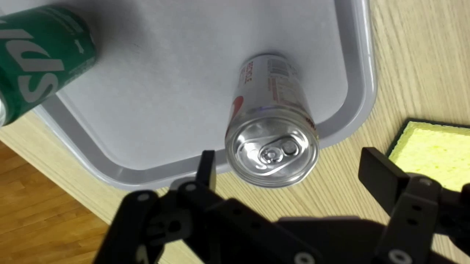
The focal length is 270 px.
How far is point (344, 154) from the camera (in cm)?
28.7
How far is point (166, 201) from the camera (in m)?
0.110
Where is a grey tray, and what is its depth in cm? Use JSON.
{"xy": [165, 110], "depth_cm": 26.6}
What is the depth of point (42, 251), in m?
1.758
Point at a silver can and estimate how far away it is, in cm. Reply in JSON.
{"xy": [272, 95], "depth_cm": 15.9}
